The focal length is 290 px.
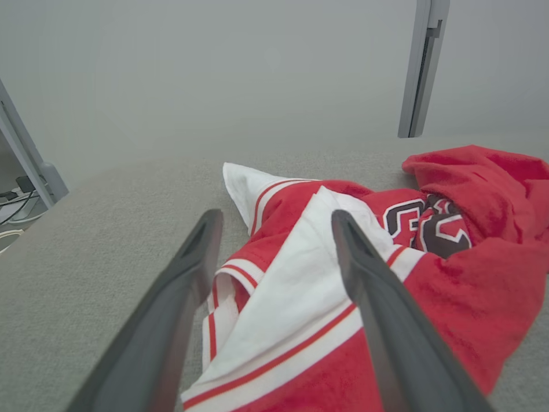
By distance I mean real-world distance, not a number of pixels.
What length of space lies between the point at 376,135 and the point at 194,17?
1.620 ft

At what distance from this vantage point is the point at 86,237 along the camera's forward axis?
0.300 meters

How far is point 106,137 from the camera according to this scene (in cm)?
74.6

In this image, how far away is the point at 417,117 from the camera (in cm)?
69.0

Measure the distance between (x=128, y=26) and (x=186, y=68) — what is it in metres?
0.138

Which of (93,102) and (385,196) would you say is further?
(93,102)

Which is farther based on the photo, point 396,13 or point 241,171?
point 396,13

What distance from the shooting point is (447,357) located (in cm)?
5.5

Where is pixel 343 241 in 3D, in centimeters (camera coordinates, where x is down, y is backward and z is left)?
(1.1, -8.8, -2.1)

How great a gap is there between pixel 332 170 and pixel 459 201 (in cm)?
17.1

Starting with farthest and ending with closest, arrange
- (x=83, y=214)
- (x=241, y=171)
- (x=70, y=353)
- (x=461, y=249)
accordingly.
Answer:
(x=83, y=214), (x=241, y=171), (x=70, y=353), (x=461, y=249)

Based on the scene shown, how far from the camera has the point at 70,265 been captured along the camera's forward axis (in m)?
0.267

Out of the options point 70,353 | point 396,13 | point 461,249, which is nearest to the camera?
point 461,249

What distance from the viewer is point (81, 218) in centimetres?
33.4

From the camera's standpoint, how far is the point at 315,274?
16.7 cm

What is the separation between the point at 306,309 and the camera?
6.12 inches

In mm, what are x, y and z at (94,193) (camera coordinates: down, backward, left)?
(-16, -388, 243)

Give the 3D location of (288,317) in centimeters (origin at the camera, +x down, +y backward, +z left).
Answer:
(5.9, -15.2, -0.7)

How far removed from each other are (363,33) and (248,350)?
25.71 inches

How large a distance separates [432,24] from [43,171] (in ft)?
3.496

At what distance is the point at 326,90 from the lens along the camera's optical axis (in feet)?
2.148

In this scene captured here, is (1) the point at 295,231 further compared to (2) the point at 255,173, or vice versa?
(2) the point at 255,173

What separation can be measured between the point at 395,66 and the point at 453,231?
1.874ft
